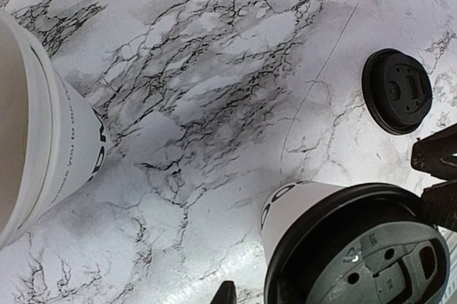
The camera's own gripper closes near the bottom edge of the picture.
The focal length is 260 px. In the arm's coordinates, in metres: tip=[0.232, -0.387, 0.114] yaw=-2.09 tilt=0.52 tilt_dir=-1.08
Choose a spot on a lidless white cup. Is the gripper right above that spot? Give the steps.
Lidless white cup: at (75, 135)
Spot straight below the gripper: (256, 290)
Error right in the image ~ -0.072 m
Error up in the image ~ 0.063 m
Image right, in the arm's axes = (cos(yaw), sin(yaw)) = (cos(-2.09), sin(-2.09)) = (-0.496, -0.868)
Image up, in the arm's axes = (-sin(yaw), cos(yaw)) = (0.868, -0.496)
Move = error right * image right + error up * image up = -0.072 * (-0.496, -0.868) + 0.063 * (0.868, -0.496) = (0.090, 0.031) m
New position = tip + move = (0.232, -0.387) + (0.090, 0.031) = (0.322, -0.356) m
Distance to move = sqrt(0.090**2 + 0.031**2) = 0.095 m
Lined up (within 0.02 m)? 0.095 >= 0.02, so no
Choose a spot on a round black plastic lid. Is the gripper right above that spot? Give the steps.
Round black plastic lid: at (395, 82)
Spot straight below the gripper: (256, 290)
Error right in the image ~ 0.164 m
Error up in the image ~ 0.118 m
Image right, in the arm's axes = (cos(yaw), sin(yaw)) = (cos(-2.09), sin(-2.09)) = (-0.496, -0.868)
Image up, in the arm's axes = (-sin(yaw), cos(yaw)) = (0.868, -0.496)
Move = error right * image right + error up * image up = 0.164 * (-0.496, -0.868) + 0.118 * (0.868, -0.496) = (0.021, -0.201) m
New position = tip + move = (0.232, -0.387) + (0.021, -0.201) = (0.253, -0.588) m
Distance to move = sqrt(0.021**2 + (-0.201)**2) = 0.202 m
Lined up (within 0.02 m)? 0.202 >= 0.02, so no
